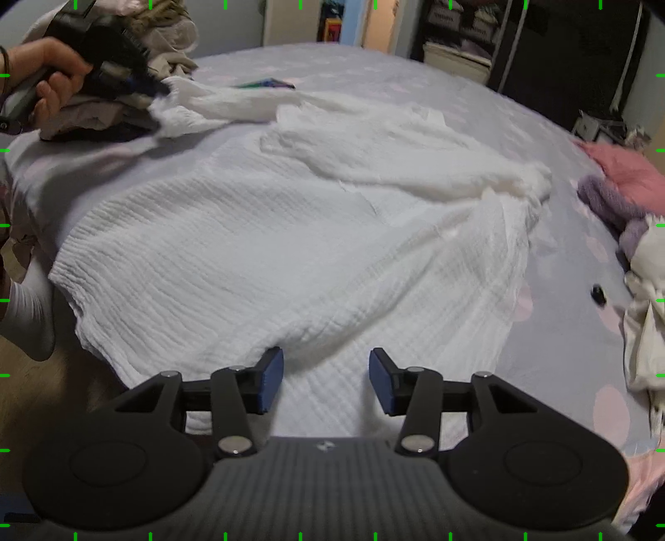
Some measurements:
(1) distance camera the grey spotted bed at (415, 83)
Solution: 669 millimeters
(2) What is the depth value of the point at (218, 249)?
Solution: 202 millimeters
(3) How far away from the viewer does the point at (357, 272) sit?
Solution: 199 millimeters
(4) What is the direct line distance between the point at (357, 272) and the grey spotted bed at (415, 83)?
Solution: 716 millimeters
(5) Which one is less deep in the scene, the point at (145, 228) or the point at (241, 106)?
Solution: the point at (145, 228)
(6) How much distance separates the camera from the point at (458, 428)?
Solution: 126 millimeters
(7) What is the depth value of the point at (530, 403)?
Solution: 66 millimeters
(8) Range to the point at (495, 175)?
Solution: 316 millimeters
